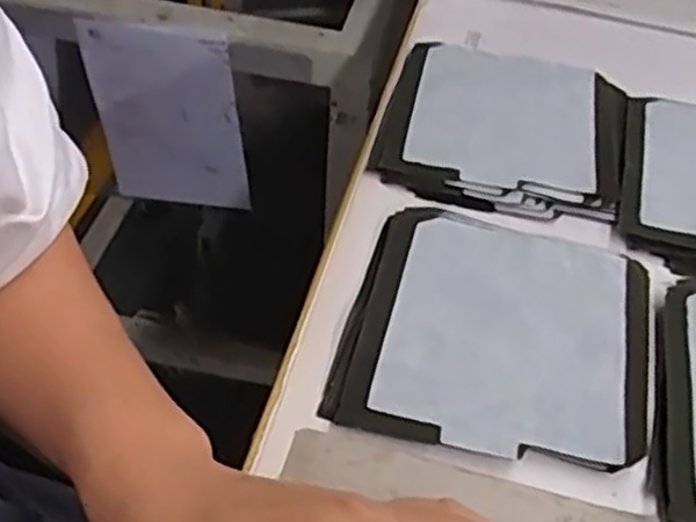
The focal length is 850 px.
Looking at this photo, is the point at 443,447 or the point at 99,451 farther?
the point at 443,447

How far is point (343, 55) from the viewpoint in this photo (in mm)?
752

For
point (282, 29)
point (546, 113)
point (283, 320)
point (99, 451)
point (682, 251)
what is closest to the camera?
point (99, 451)

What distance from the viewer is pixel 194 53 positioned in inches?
30.44

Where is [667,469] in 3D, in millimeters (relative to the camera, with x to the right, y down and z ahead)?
(131, 85, 343)

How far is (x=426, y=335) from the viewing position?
384 millimetres

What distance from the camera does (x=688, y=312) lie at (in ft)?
1.332

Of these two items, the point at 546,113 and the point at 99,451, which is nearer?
the point at 99,451

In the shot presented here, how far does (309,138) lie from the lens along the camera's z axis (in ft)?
4.443

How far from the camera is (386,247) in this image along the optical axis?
1.399 feet

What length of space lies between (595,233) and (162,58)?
475 mm

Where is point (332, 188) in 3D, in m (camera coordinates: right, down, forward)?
(-0.015, -0.071, 0.841)

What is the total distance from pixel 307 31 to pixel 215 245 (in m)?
0.482

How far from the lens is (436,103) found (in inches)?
19.80

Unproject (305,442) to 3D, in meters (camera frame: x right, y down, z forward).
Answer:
(-0.017, 0.074, 0.349)

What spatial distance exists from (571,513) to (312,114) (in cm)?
106.9

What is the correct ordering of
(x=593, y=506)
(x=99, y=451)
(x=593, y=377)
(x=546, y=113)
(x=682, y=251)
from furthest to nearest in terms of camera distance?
1. (x=546, y=113)
2. (x=682, y=251)
3. (x=593, y=377)
4. (x=593, y=506)
5. (x=99, y=451)

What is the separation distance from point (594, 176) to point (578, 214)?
0.023 m

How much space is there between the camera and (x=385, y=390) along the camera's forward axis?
36.1 cm

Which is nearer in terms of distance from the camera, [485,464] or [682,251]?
[485,464]

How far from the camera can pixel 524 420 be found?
13.89 inches

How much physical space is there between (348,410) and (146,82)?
1.707ft

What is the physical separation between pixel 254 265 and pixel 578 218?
2.528 ft
